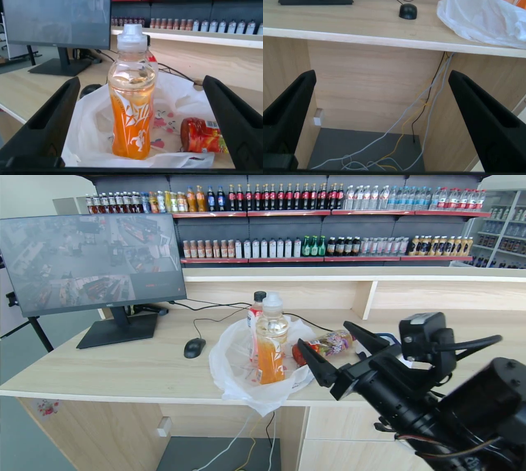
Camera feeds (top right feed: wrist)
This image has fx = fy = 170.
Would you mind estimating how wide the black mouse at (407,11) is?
The width across the black mouse at (407,11) works out to 5.1 cm.
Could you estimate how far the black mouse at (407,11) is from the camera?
From the viewpoint of this photo, the black mouse at (407,11) is 49.9 cm away.
